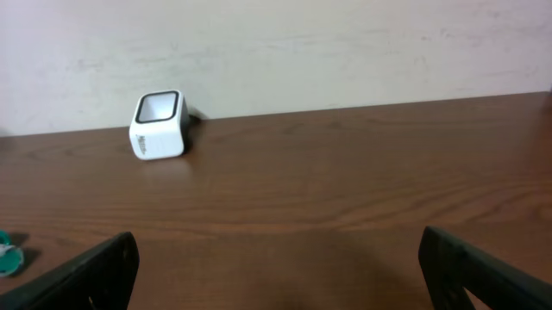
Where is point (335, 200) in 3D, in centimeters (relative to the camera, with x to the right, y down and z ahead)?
(7.8, 5.8, 34.8)

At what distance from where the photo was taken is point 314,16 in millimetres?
505

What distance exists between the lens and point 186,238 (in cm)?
32.1

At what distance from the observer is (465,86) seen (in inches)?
22.11

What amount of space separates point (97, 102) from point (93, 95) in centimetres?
1.8

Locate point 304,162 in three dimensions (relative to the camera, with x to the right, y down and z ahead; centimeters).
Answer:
(4.7, 1.3, 42.9)

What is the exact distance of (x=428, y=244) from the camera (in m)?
0.092

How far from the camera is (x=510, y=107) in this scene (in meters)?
0.510

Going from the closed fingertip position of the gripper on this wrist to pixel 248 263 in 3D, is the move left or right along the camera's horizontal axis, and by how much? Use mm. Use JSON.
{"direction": "left", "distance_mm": 25}

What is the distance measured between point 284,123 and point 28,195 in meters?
0.441

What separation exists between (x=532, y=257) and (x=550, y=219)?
67 mm

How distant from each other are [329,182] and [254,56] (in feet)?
0.992

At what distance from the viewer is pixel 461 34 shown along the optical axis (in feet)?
1.683

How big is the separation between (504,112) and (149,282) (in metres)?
0.611

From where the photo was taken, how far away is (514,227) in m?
0.282

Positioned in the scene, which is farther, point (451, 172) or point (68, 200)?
point (68, 200)

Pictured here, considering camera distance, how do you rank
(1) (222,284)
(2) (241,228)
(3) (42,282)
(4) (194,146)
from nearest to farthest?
1. (3) (42,282)
2. (1) (222,284)
3. (2) (241,228)
4. (4) (194,146)

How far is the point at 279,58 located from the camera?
54.4 centimetres

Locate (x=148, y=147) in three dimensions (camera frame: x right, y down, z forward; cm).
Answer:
(-20.9, -1.0, 46.9)

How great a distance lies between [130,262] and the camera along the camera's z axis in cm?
9.1

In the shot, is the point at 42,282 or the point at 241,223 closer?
the point at 42,282

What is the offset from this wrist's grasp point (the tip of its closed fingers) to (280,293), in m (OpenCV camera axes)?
(0.007, 0.091, 0.156)

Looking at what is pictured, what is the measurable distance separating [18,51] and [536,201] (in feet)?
2.859

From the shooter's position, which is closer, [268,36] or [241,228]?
[241,228]

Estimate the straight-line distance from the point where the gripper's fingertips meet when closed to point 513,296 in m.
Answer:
0.063

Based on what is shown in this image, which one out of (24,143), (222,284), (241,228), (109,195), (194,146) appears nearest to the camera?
(222,284)

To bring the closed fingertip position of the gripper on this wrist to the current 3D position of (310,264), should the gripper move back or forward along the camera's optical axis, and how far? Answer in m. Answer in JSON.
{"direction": "forward", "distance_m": 0.178}
